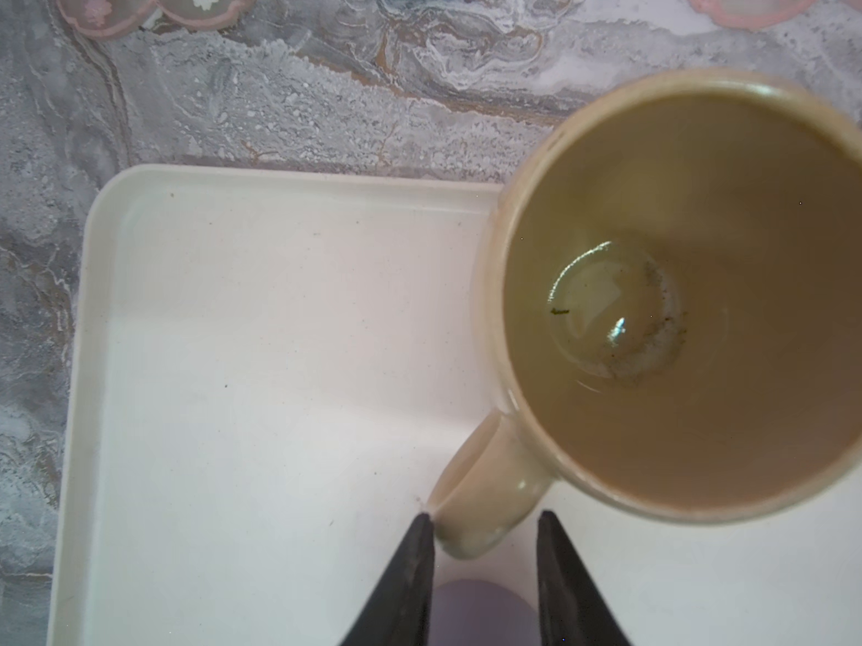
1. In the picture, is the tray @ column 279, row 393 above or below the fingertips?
above
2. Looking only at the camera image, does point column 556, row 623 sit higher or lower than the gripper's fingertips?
lower
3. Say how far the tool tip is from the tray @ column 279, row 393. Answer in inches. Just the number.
5.2
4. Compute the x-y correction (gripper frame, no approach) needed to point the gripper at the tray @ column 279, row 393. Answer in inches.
left: 3.8 / down: 0.9
